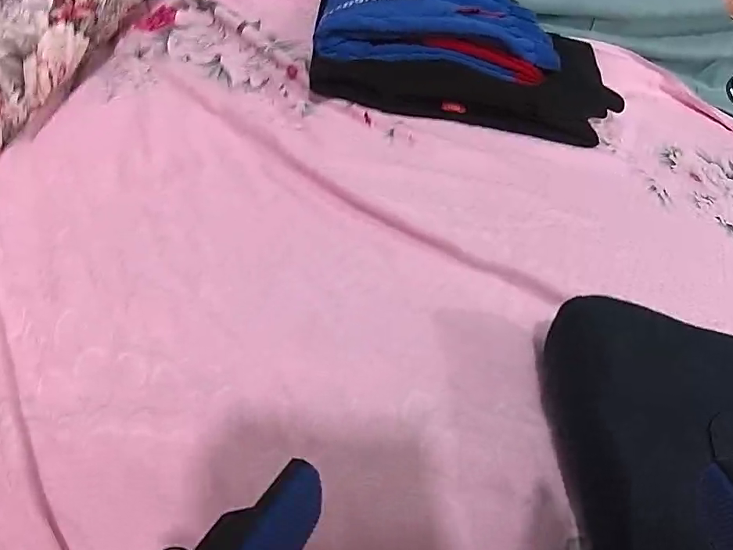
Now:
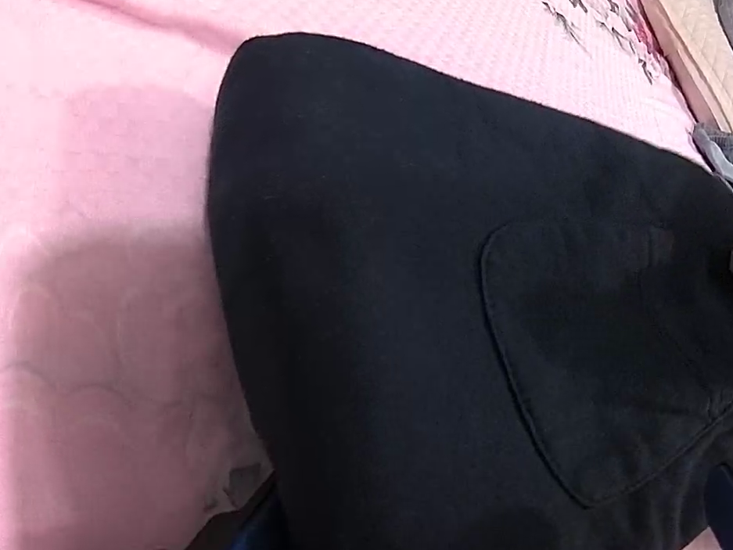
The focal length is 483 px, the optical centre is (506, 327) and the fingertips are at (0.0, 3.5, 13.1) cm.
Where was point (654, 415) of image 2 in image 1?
out of view
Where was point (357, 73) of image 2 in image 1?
[634, 326]
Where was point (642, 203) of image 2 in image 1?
out of view
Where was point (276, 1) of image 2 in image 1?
[546, 250]
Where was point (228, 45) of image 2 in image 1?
[529, 287]
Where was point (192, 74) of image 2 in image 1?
[509, 306]
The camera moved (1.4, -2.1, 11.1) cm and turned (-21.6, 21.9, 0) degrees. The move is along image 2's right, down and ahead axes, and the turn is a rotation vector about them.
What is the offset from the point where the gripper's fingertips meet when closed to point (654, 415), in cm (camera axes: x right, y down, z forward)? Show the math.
Same point in image 1: out of view, so can't triangulate
Depth by eye ≈ 14.1 cm
Right of the camera ≈ 4.5 cm
Down from the camera ≈ 2.7 cm
Offset = (right, down, depth) - fingertips = (4.5, 2.7, 14.1) - (0.0, 3.5, 13.1) = (4.5, -0.8, 1.0) cm
If I closed now, would that point be between the fingertips? maybe
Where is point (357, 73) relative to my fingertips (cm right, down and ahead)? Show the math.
Same point in image 1: (634, 326)
Lens distortion: too large to triangulate
Depth by eye ≈ 11.1 cm
Right of the camera ≈ -4.0 cm
Down from the camera ≈ -6.7 cm
Offset = (right, down, depth) - fingertips = (-4.0, -6.7, 11.1) - (0.0, 3.5, 13.1) = (-4.0, -10.2, -2.0) cm
If I closed now, would that point be between the fingertips? no
